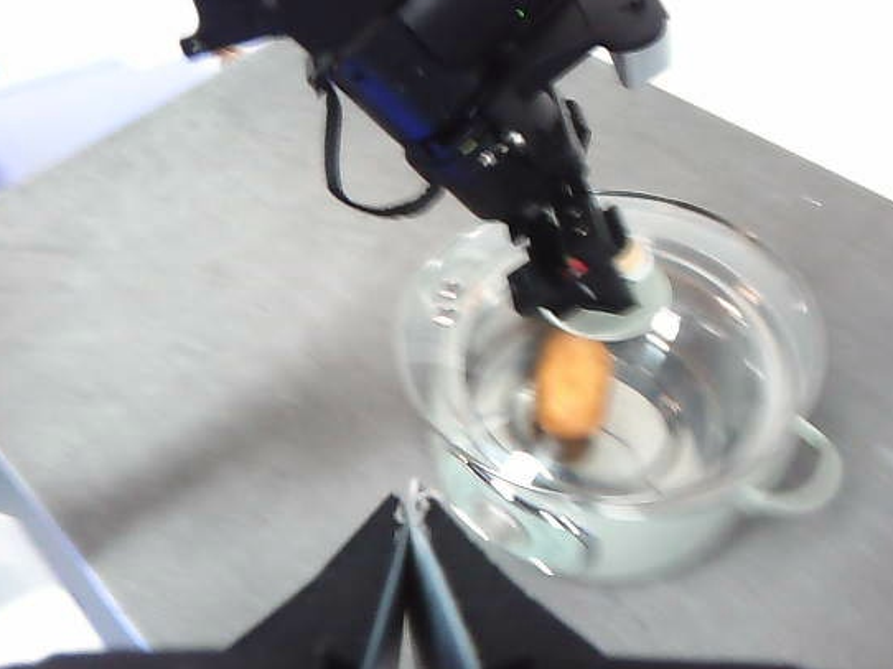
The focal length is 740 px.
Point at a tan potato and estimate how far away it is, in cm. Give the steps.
Position in the image: (574, 369)
Edges: (535, 380), (607, 393)
Size in pixels = √((607 − 535)² + (393 − 380)²) = 73 px
True size ≈ 5.1 cm
Distance = focal length × true size / size in pixels = 740 × 5.1 / 73 = 51.7 cm
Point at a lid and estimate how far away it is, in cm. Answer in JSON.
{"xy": [712, 392], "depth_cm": 55.0}
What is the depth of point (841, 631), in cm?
52.7
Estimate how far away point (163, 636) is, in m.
0.542
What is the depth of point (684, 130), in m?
0.820
